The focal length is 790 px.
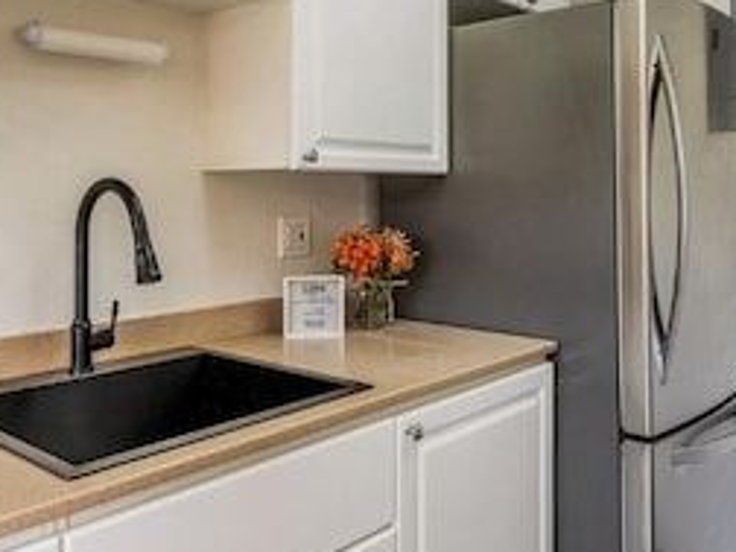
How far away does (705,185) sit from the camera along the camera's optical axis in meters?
2.10

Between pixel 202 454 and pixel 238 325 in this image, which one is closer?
pixel 202 454

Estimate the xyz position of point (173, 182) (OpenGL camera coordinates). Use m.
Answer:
(-0.48, 0.24, -1.90)

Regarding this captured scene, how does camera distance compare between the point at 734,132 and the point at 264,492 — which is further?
the point at 734,132

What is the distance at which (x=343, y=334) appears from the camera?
213 cm

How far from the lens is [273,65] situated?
178 cm

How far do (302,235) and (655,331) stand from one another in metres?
0.95

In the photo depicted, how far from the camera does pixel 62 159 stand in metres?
1.65

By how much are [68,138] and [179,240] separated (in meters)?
0.39

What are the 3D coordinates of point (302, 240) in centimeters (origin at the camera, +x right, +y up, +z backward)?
(-20, 11, -225)

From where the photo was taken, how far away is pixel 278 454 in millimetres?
1307

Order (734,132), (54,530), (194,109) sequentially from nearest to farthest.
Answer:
(54,530), (194,109), (734,132)

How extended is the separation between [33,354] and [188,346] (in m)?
0.39

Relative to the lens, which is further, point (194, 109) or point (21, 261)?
point (194, 109)

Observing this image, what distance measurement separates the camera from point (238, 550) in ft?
4.09

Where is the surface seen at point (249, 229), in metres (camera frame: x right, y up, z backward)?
(-0.33, 0.13, -2.11)

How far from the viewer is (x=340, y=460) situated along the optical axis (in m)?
1.42

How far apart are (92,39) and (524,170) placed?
43.5 inches

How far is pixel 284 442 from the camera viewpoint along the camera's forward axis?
131 cm

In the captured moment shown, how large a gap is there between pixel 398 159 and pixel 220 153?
457mm

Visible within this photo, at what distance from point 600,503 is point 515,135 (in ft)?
3.01

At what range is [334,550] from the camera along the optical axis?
1.43 meters

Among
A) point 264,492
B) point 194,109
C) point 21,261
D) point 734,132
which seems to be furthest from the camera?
point 734,132
